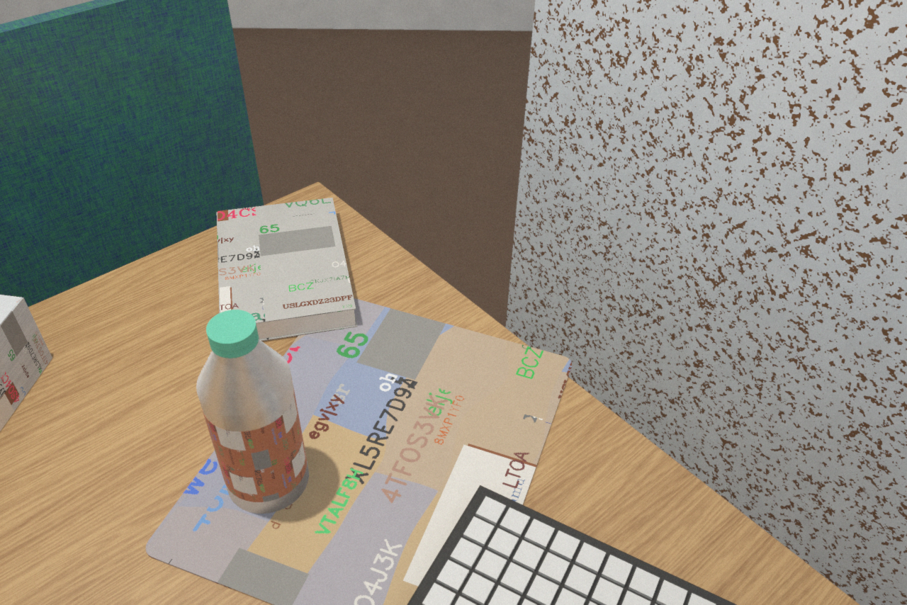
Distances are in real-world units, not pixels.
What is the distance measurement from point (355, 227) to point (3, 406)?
36.3cm

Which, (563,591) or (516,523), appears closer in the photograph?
(563,591)

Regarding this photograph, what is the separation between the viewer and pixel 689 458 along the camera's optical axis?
1153 mm

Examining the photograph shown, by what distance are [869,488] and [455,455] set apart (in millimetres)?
585

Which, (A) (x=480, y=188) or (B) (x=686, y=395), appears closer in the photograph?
(B) (x=686, y=395)

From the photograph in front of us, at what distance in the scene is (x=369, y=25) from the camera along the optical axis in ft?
9.477

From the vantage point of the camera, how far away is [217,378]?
494 mm

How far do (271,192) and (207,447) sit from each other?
159.9 centimetres

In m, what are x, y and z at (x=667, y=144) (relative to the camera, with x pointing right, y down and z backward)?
(0.252, -0.186, -0.927)

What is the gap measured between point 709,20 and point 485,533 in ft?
1.895

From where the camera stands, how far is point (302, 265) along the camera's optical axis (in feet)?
2.442

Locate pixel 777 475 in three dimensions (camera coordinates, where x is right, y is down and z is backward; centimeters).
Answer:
(42.4, 22.6, -103.0)

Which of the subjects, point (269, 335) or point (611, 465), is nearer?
point (611, 465)

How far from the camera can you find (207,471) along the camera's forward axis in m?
0.601

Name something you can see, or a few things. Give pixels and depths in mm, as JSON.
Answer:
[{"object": "bottle", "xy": [252, 416], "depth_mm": 501}]

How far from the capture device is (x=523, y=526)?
552mm

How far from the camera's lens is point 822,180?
2.614 feet

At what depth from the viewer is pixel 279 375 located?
51.1cm
